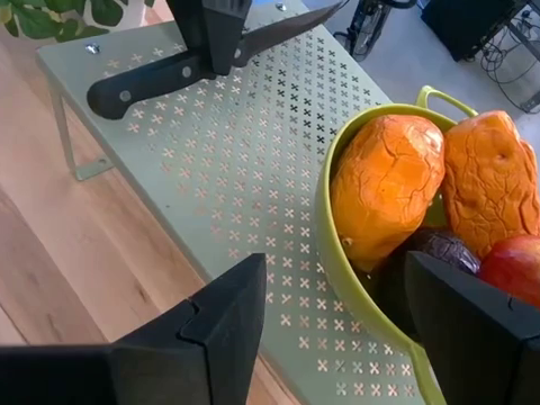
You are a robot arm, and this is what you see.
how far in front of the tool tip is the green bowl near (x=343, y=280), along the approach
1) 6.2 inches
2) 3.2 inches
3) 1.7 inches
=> 3) 1.7 inches
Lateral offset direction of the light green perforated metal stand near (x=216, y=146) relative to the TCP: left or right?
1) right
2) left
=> 2) left
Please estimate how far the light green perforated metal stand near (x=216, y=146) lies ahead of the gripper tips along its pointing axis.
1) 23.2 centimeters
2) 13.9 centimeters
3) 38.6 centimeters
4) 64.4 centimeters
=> 2) 13.9 centimeters
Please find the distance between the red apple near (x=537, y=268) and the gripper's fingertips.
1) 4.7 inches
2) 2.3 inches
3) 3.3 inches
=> 3) 3.3 inches
